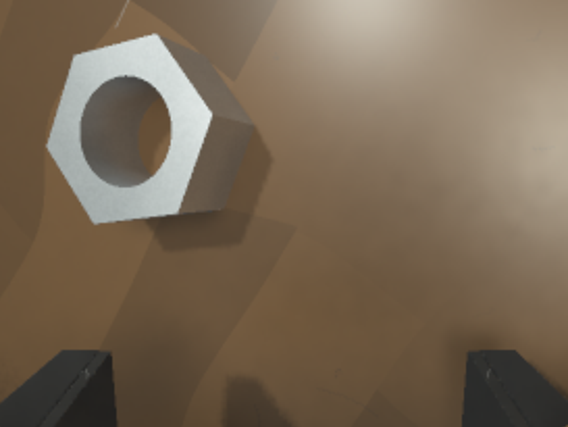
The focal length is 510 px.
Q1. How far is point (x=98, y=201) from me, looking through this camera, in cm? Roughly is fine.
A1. 12 cm

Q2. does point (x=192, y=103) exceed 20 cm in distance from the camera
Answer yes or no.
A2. No

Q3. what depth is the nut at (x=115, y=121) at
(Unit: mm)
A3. 129 mm

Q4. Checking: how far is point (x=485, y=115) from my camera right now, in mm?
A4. 105 mm

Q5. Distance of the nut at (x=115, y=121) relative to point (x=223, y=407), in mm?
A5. 76 mm

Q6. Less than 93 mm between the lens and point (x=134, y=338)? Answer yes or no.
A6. No

